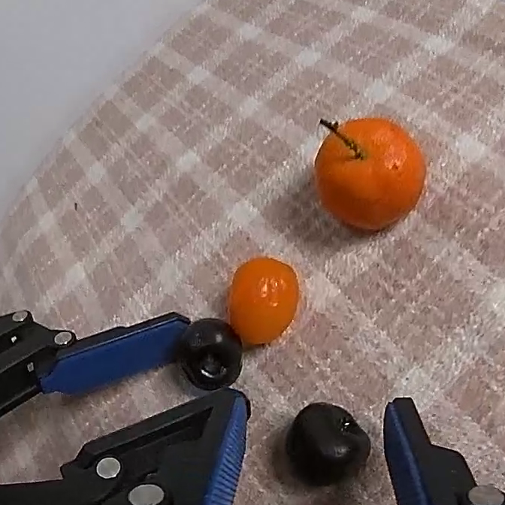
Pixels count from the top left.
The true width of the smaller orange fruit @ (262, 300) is 2.3 centimetres.
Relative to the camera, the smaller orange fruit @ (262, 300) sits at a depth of 14.6 centimetres.
